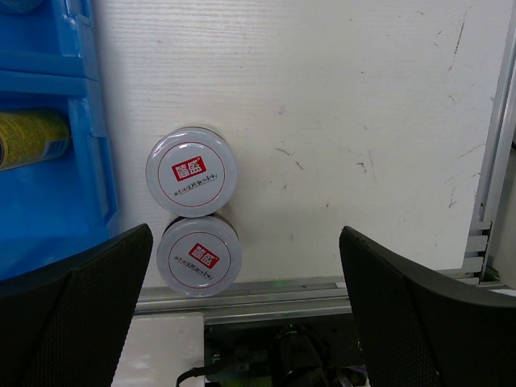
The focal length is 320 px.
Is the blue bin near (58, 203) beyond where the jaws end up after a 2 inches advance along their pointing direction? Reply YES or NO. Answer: YES
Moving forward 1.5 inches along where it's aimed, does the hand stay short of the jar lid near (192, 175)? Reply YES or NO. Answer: YES
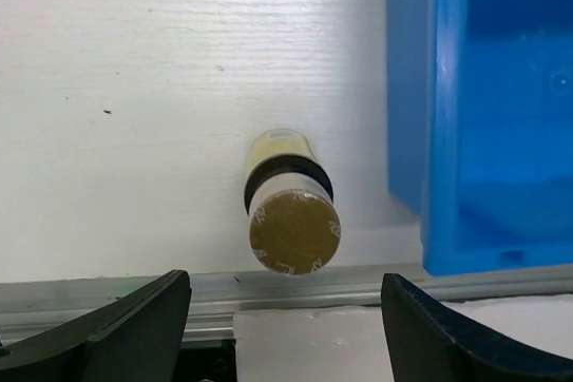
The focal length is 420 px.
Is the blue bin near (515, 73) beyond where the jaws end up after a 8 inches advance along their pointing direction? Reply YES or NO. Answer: NO
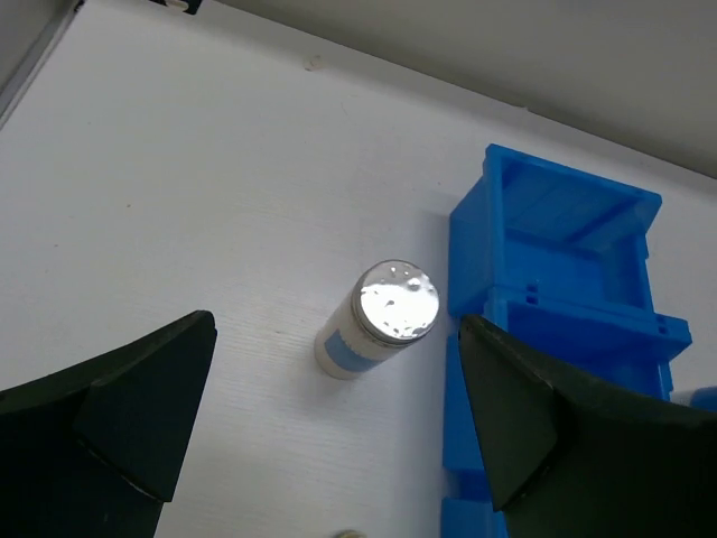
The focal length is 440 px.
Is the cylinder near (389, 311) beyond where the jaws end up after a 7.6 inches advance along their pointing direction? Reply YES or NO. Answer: NO
